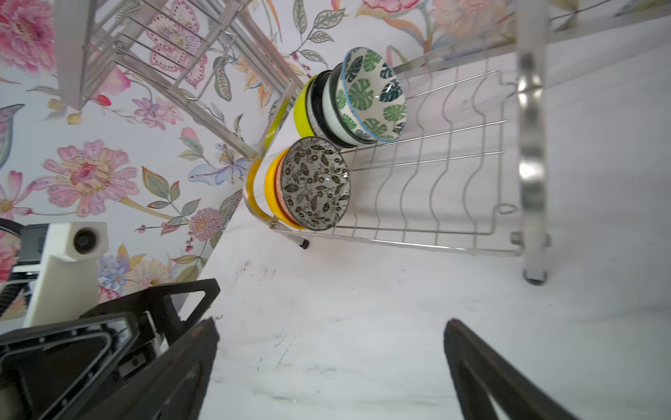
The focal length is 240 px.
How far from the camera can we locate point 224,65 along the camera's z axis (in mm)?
646

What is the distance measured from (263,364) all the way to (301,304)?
10.1cm

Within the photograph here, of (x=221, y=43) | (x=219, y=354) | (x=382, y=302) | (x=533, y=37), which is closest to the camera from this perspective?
(x=533, y=37)

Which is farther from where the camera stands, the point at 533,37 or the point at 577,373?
the point at 577,373

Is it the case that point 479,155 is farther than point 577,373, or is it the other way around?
point 479,155

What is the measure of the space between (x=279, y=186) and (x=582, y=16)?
45.4 cm

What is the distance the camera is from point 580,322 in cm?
18.9

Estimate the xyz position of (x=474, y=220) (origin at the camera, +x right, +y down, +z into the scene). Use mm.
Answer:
(170, 23, 270)

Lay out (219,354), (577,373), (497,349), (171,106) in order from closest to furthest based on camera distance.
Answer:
(577,373)
(497,349)
(219,354)
(171,106)

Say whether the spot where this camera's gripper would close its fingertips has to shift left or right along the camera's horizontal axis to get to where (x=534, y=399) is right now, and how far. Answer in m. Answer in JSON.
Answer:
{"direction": "right", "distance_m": 0.052}

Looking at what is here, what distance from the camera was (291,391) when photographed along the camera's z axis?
0.312 metres

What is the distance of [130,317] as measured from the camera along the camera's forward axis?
0.483 ft

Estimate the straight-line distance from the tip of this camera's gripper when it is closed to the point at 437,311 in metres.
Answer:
0.208

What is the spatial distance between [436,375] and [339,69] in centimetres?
34.5

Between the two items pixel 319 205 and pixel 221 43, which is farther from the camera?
pixel 221 43

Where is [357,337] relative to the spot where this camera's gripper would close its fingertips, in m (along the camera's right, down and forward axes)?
(0.039, 0.111, 0.197)

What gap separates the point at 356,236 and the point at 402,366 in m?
0.163

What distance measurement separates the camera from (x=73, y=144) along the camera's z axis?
0.477 metres

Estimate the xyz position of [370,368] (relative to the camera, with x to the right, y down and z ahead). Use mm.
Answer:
(50, 180, 267)

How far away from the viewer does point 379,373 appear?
25.9 cm

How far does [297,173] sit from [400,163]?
162mm

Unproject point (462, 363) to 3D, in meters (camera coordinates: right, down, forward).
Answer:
(0.048, 0.054, 0.083)

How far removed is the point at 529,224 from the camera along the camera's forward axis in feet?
0.475

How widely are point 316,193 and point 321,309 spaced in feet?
0.528

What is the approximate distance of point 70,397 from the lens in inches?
5.27

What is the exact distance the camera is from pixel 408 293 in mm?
278

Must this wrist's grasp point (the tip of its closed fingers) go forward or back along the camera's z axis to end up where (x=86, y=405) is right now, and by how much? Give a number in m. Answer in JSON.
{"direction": "forward", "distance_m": 0.067}
